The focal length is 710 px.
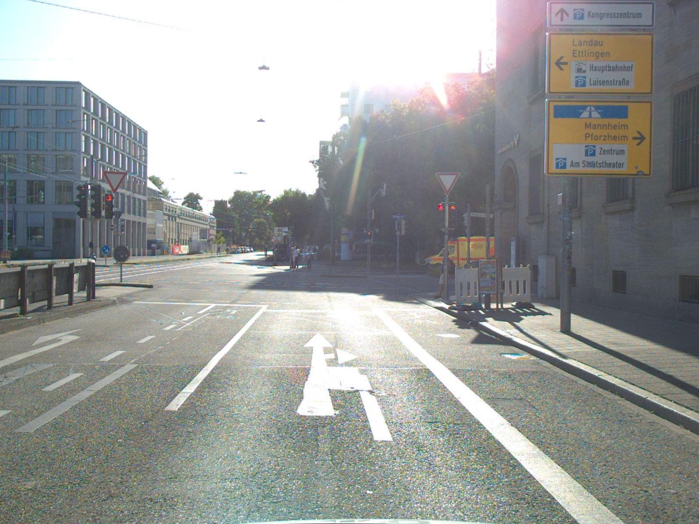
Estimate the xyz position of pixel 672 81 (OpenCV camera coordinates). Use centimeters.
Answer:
(697, -371, 1534)

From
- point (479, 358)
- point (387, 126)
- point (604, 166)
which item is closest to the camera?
point (479, 358)

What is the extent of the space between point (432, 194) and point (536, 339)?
1859 inches

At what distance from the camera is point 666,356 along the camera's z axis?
10.1 metres

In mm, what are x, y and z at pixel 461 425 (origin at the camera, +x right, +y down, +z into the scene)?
(1025, 1438, 6509)

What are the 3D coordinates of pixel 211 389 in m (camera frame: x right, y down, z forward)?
(-1.53, 1.33, 7.75)

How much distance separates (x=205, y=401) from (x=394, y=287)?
984 inches

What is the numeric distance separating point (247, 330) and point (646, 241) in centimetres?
949

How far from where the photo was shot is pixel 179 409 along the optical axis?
265 inches

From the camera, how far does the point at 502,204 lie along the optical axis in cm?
2927

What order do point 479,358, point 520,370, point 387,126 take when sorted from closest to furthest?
point 520,370 < point 479,358 < point 387,126

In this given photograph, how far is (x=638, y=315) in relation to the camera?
51.4ft

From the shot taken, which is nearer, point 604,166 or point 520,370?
point 520,370

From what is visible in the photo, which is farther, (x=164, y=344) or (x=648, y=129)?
(x=648, y=129)

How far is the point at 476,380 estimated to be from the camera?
874cm

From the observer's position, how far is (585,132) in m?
13.4

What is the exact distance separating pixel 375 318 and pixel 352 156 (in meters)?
56.3

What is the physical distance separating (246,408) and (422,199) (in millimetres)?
52931

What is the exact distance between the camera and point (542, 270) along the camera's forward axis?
22.9 meters

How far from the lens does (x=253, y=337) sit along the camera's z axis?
1245 cm

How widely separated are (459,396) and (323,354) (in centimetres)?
331

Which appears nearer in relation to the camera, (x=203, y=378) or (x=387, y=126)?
(x=203, y=378)

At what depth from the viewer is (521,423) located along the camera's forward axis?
6484 mm
